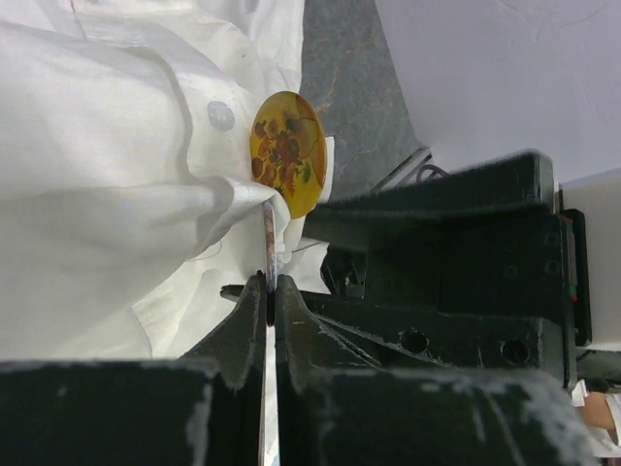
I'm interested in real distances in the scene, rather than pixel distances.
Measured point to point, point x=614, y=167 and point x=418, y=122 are 11.1 in apart.
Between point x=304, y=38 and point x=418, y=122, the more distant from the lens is point x=418, y=122.
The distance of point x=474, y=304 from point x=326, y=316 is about 2.2 in.
